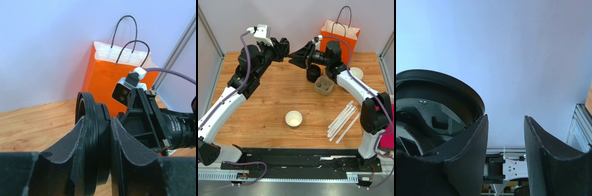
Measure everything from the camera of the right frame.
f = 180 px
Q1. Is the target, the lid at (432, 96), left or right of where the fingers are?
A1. left

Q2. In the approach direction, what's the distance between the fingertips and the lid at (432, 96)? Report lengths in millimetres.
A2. 12

